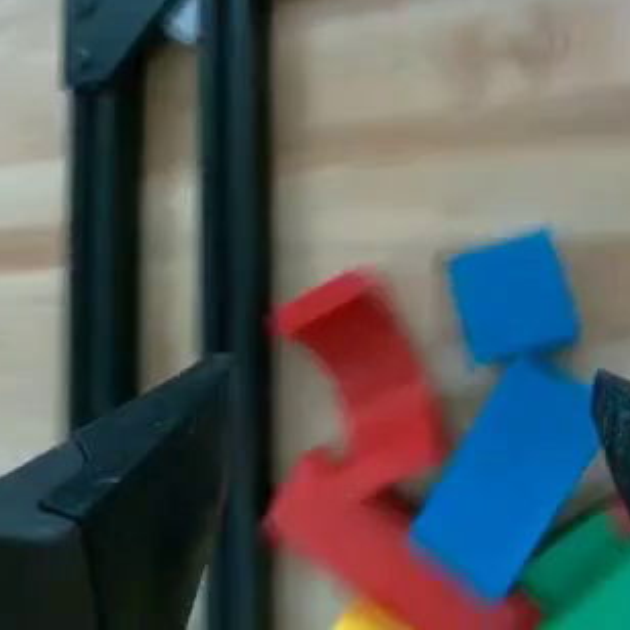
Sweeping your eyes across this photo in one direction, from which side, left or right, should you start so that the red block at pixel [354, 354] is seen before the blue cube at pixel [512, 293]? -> left
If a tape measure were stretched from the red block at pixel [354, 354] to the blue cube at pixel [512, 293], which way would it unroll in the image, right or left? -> right
